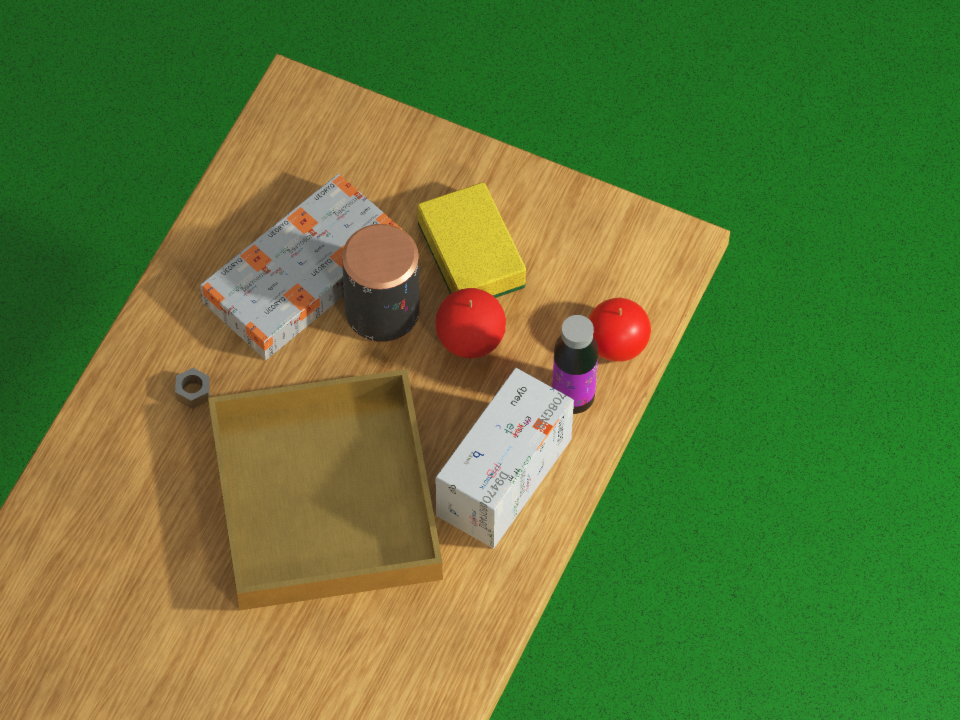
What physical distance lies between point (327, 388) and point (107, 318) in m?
1.020

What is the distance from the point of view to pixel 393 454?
3124 mm

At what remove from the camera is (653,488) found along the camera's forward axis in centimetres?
397.5

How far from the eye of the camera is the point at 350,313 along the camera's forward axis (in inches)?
124.76

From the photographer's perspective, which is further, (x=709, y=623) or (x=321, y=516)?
(x=709, y=623)

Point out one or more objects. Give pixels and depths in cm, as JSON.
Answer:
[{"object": "bottle", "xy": [576, 362], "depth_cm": 306.8}, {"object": "box", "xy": [291, 268], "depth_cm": 319.0}]

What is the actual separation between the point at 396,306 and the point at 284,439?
16.9cm

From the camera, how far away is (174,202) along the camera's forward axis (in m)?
4.179

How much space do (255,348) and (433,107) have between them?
113.5 centimetres

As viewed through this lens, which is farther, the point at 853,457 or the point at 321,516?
the point at 853,457

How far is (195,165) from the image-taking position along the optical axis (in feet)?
13.803

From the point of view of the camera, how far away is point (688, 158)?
421.8 centimetres

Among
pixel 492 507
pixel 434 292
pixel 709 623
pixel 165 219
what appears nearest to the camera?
pixel 492 507

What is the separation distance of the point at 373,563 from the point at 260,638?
131 mm

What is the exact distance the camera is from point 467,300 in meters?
3.141

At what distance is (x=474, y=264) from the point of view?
319.4 centimetres

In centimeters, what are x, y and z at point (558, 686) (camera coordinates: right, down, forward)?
(9.4, 39.0, 384.2)

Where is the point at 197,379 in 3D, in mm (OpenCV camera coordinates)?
(-277, 19, 3157)
